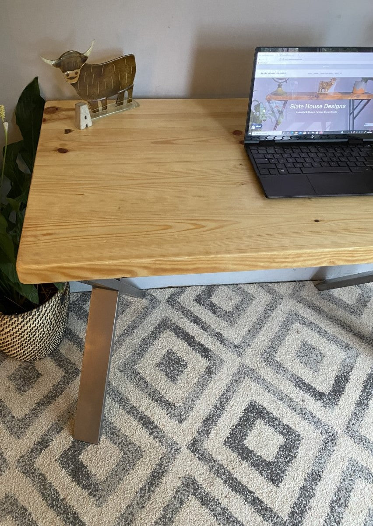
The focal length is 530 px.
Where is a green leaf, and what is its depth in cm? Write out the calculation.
Position in the image: (30, 121)
Edges: (30, 171), (35, 77)
Apparent size = √((35 − 30)² + (171 − 77)²) = 94 px
Actual size ≈ 21.2 cm
Depth = focal length × actual size ÷ apparent size = 530 × 21.2 ÷ 94 = 119.5 cm
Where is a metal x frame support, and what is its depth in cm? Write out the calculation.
Position in the image: (97, 355)
Edges: (83, 440), (111, 279)
Apparent size = √((111 − 83)² + (440 − 279)²) = 163 px
Actual size ≈ 39.0 cm
Depth = focal length × actual size ÷ apparent size = 530 × 39.0 ÷ 163 = 126.8 cm
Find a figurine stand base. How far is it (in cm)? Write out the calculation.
Position in the image: (93, 116)
Edges: (75, 118), (138, 103)
Apparent size = √((138 − 75)² + (118 − 103)²) = 65 px
Actual size ≈ 13.6 cm
Depth = focal length × actual size ÷ apparent size = 530 × 13.6 ÷ 65 = 110.9 cm
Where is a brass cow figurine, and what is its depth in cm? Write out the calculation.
Position in the image: (98, 77)
Edges: (41, 57), (132, 88)
Apparent size = √((132 − 41)² + (88 − 57)²) = 96 px
Actual size ≈ 20.2 cm
Depth = focal length × actual size ÷ apparent size = 530 × 20.2 ÷ 96 = 111.5 cm
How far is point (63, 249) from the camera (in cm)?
91.2
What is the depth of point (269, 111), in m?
1.085
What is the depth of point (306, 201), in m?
1.020
